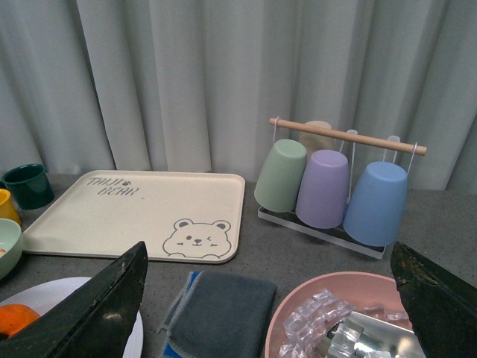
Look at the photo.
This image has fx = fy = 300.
- Should an alarm that triggers when the orange at (16, 319) is right of the gripper in the camera view stay silent?
A. no
B. yes
- B.
- If someone blew on the orange at (16, 319) from the side facing the middle of the photo, which way would it drift in the image, right or left?
A. left
B. right
- A.
